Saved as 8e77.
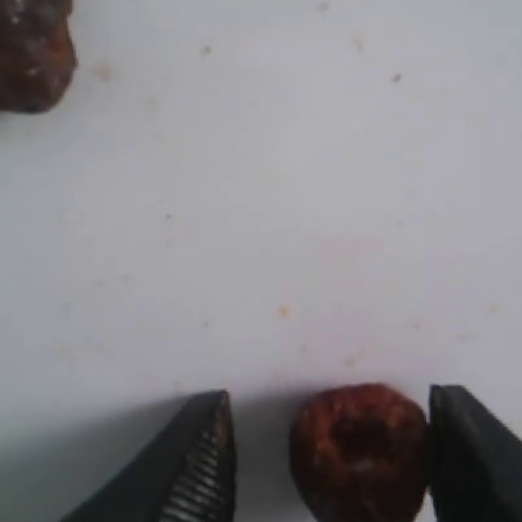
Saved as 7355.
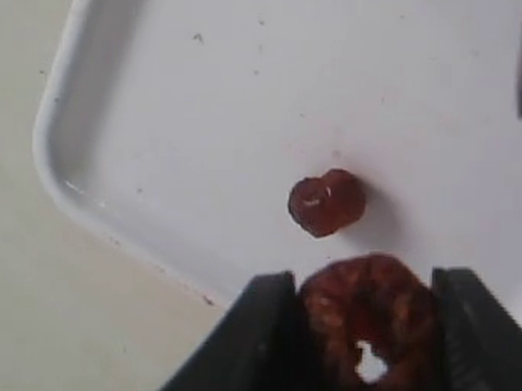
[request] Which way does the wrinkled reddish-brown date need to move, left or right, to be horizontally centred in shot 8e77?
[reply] left
